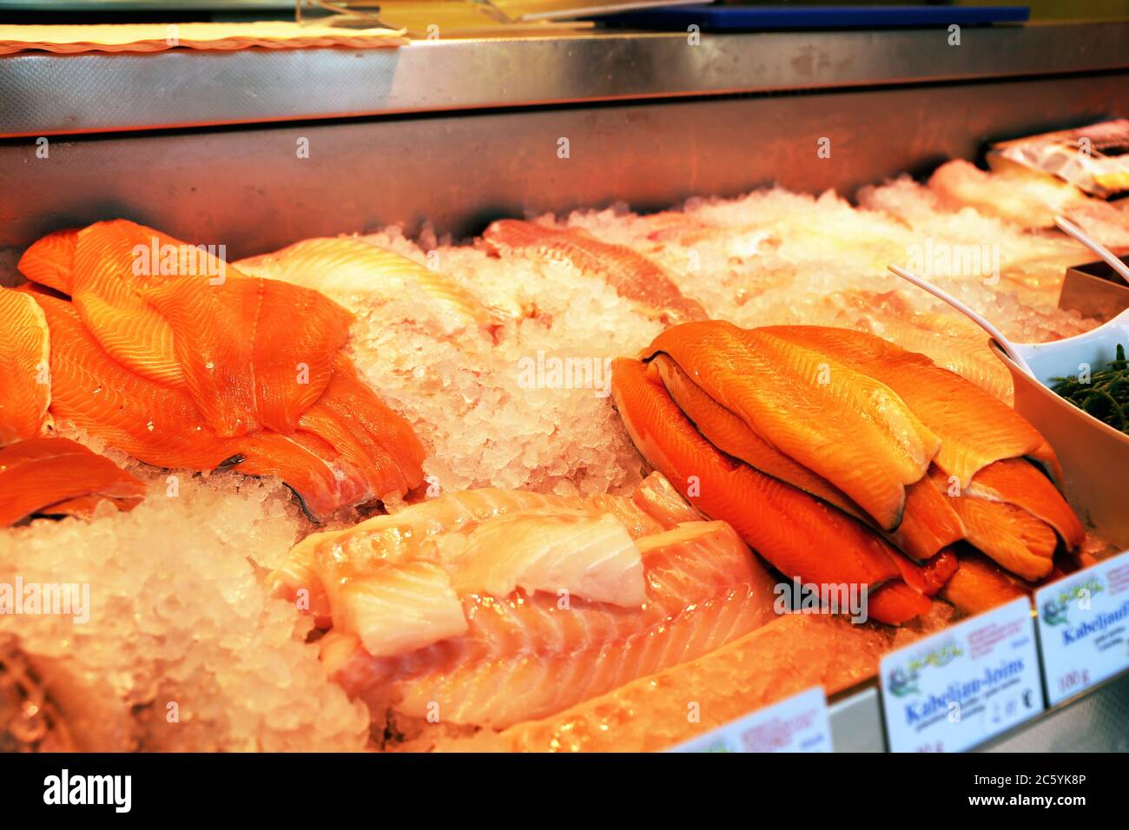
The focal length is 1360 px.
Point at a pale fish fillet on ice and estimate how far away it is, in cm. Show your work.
Position in the image: (711, 689)
Opposite edges: (436, 747), (947, 612)
Span in pixels = √((947 − 436)² + (747 − 612)²) = 529 px
Physical span ≈ 35.2 cm
Depth = focal length × physical span ÷ span in pixels = 1360 × 35.2 ÷ 529 = 90.5 cm
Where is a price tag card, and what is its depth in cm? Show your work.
Position in the image: (774, 728)
Opposite edges: (672, 750), (828, 717)
Span in pixels = √((828 − 672)² + (750 − 717)²) = 159 px
Physical span ≈ 9.0 cm
Depth = focal length × physical span ÷ span in pixels = 1360 × 9.0 ÷ 159 = 77.0 cm
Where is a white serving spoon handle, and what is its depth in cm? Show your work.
Position in the image: (973, 316)
Opposite edges: (890, 266), (1034, 372)
Span in pixels = √((1034 − 890)² + (372 − 266)²) = 179 px
Physical span ≈ 14.8 cm
Depth = focal length × physical span ÷ span in pixels = 1360 × 14.8 ÷ 179 = 112.4 cm
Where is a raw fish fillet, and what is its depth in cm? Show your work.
Position in the image: (567, 637)
Opposite edges: (350, 691), (770, 579)
Span in pixels = √((770 − 350)² + (691 − 579)²) = 435 px
Physical span ≈ 29.8 cm
Depth = focal length × physical span ÷ span in pixels = 1360 × 29.8 ÷ 435 = 93.2 cm
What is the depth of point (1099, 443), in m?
1.020
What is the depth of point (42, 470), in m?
0.947
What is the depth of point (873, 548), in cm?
97.6
